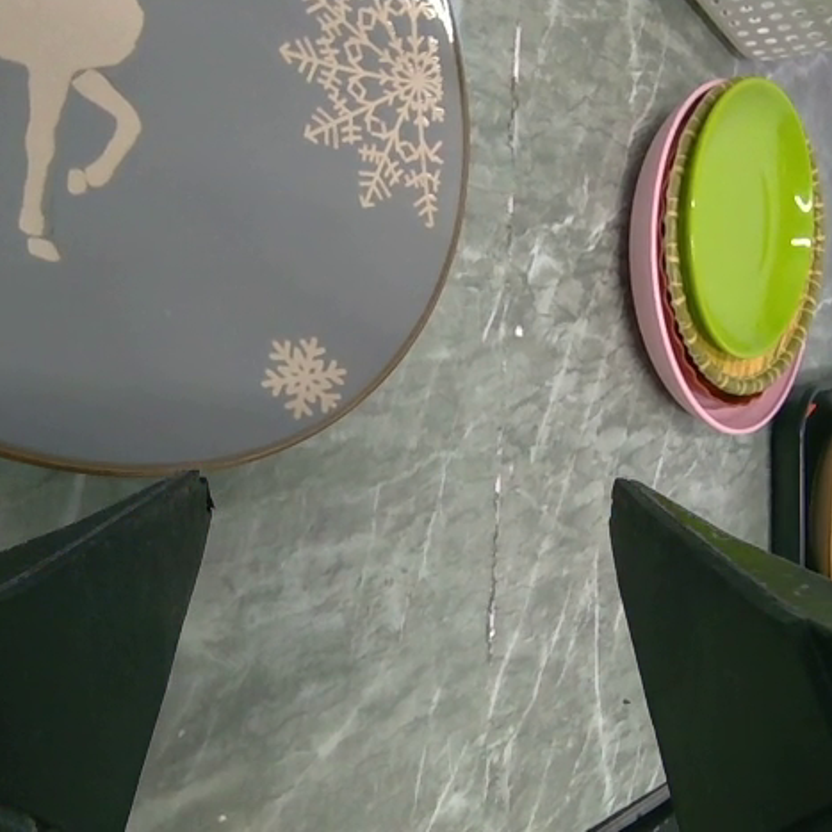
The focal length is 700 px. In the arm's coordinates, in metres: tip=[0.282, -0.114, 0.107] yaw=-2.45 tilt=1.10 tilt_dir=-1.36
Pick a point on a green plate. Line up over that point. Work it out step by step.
Green plate: at (749, 189)
Going straight down, the gripper lands at: (213, 468)
Error right in the image ≈ 0.293 m
Error up in the image ≈ 0.152 m
Image right, in the arm's axes = (cos(yaw), sin(yaw)) = (cos(-2.45), sin(-2.45)) = (-0.770, -0.638)
Image up, in the arm's axes = (-sin(yaw), cos(yaw)) = (0.638, -0.770)
Move = error right × image right + error up × image up = 0.293 × (-0.770, -0.638) + 0.152 × (0.638, -0.770) = (-0.129, -0.304) m
Target = tip + move = (0.282, -0.114) + (-0.129, -0.304) = (0.153, -0.418) m
Distance to move = √((-0.129)² + (-0.304)²) = 0.330 m
Lined up already (within 0.02 m)? 0.330 ≥ 0.02, so no
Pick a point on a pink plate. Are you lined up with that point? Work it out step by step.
Pink plate: at (729, 417)
Going straight down, the gripper lands at: (213, 468)
Error right in the image ≈ 0.298 m
Error up in the image ≈ 0.023 m
Image right, in the arm's axes = (cos(yaw), sin(yaw)) = (cos(-2.45), sin(-2.45)) = (-0.770, -0.638)
Image up, in the arm's axes = (-sin(yaw), cos(yaw)) = (0.638, -0.770)
Move = error right × image right + error up × image up = 0.298 × (-0.770, -0.638) + 0.023 × (0.638, -0.770) = (-0.215, -0.208) m
Target = tip + move = (0.282, -0.114) + (-0.215, -0.208) = (0.067, -0.322) m
Distance to move = √((-0.215)² + (-0.208)²) = 0.299 m
Lined up (within 0.02 m)? 0.299 ≥ 0.02, so no
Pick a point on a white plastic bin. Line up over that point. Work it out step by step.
White plastic bin: at (772, 16)
Going straight down, the gripper lands at: (213, 468)
Error right in the image ≈ 0.298 m
Error up in the image ≈ 0.249 m
Image right, in the arm's axes = (cos(yaw), sin(yaw)) = (cos(-2.45), sin(-2.45)) = (-0.770, -0.638)
Image up, in the arm's axes = (-sin(yaw), cos(yaw)) = (0.638, -0.770)
Move = error right × image right + error up × image up = 0.298 × (-0.770, -0.638) + 0.249 × (0.638, -0.770) = (-0.071, -0.382) m
Target = tip + move = (0.282, -0.114) + (-0.071, -0.382) = (0.211, -0.496) m
Distance to move = √((-0.071)² + (-0.382)²) = 0.389 m
Lined up already (within 0.02 m)? 0.389 ≥ 0.02, so no
